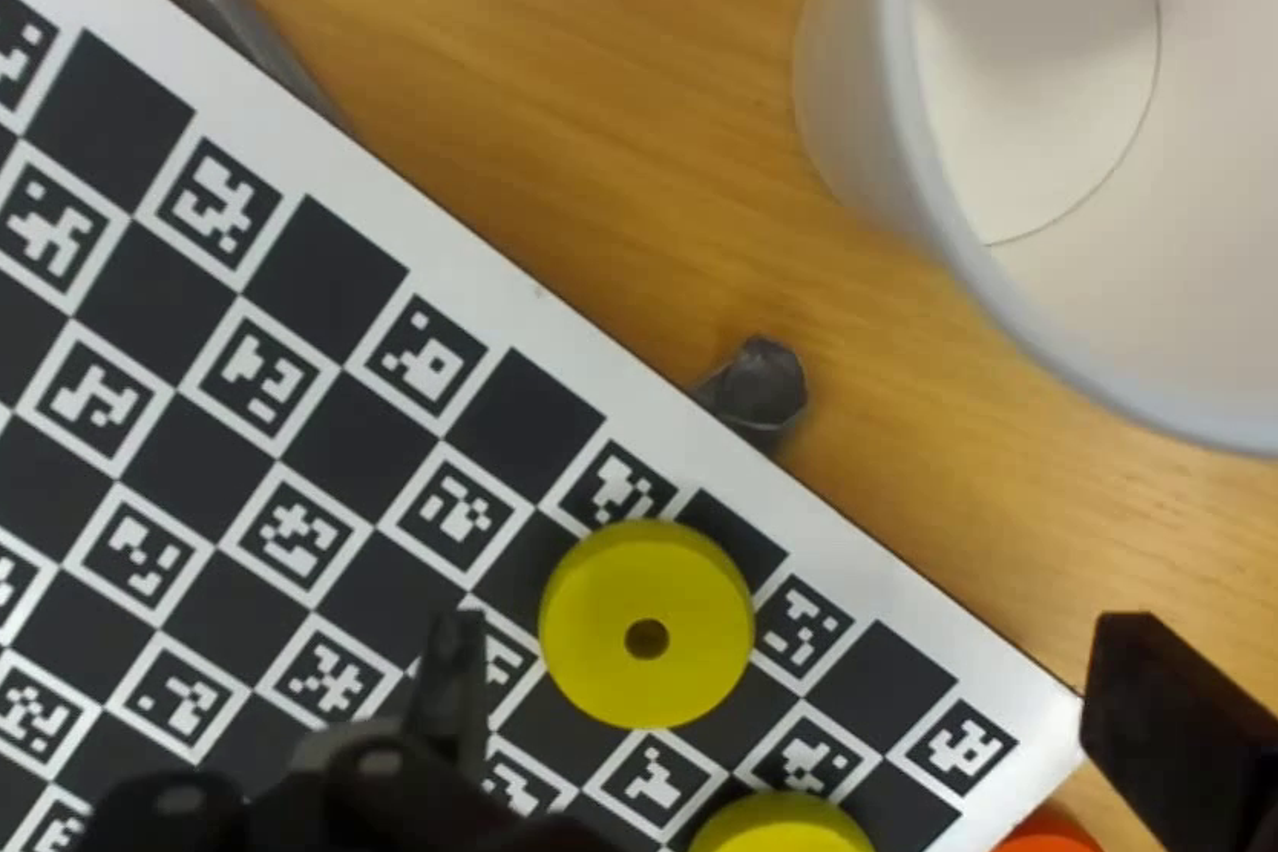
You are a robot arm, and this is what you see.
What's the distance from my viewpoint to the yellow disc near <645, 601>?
The camera is 189 millimetres from the yellow disc near <645, 601>.

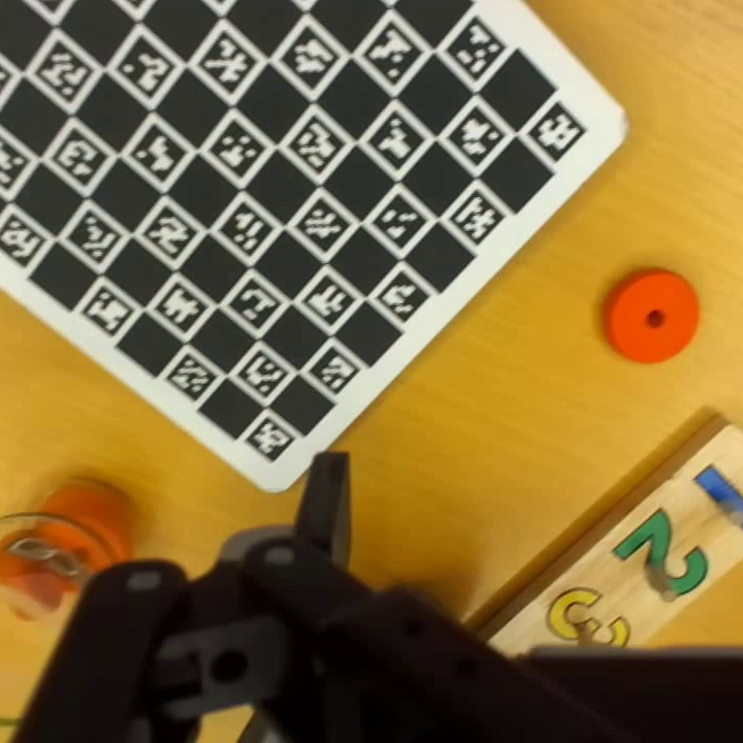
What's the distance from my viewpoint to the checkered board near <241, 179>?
The camera is 273 millimetres from the checkered board near <241, 179>.

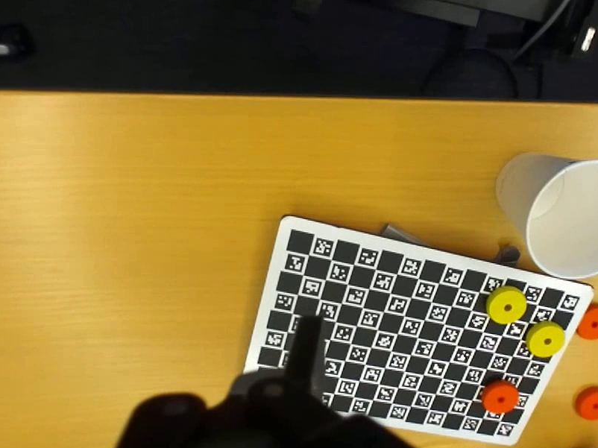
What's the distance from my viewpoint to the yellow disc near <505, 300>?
The camera is 495 millimetres from the yellow disc near <505, 300>.

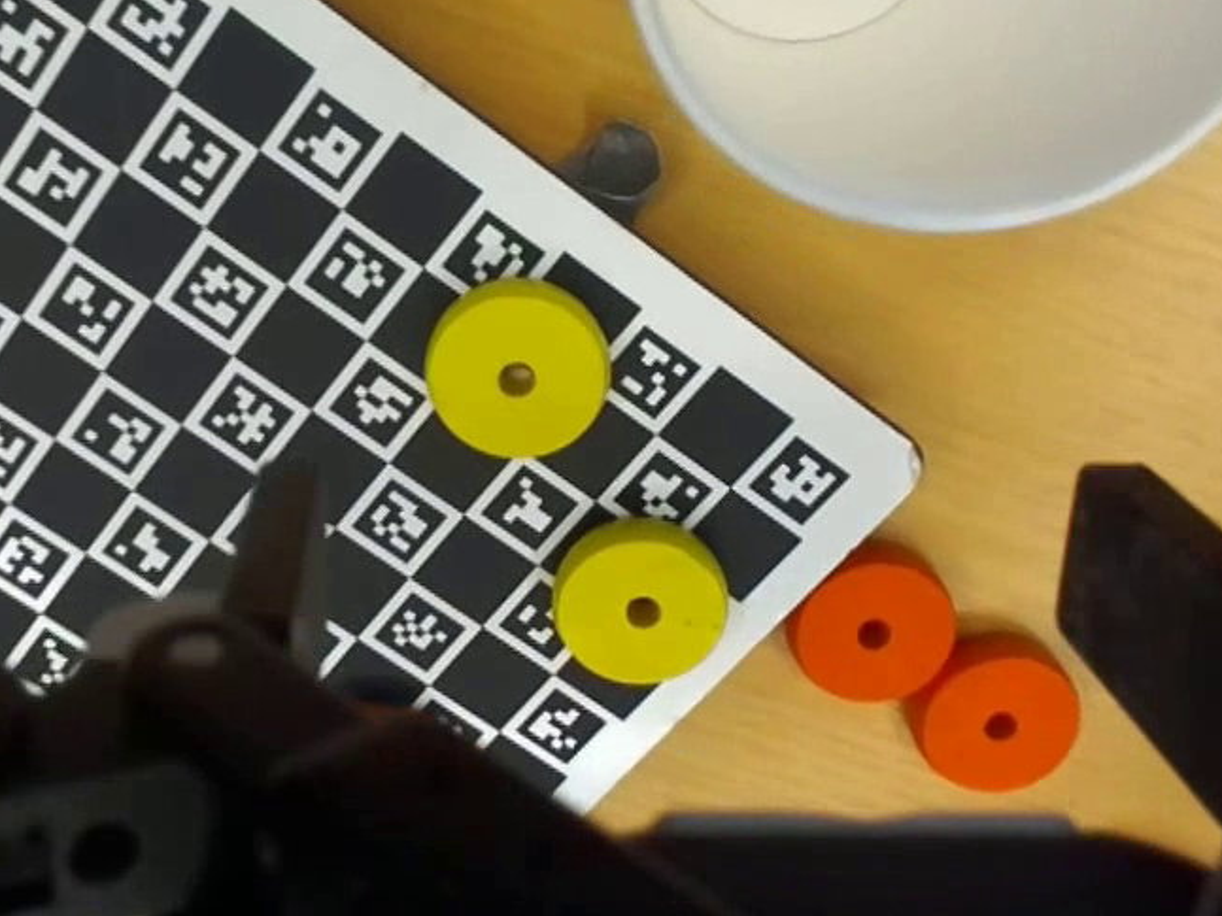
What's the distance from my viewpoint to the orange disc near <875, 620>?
The camera is 312 millimetres from the orange disc near <875, 620>.

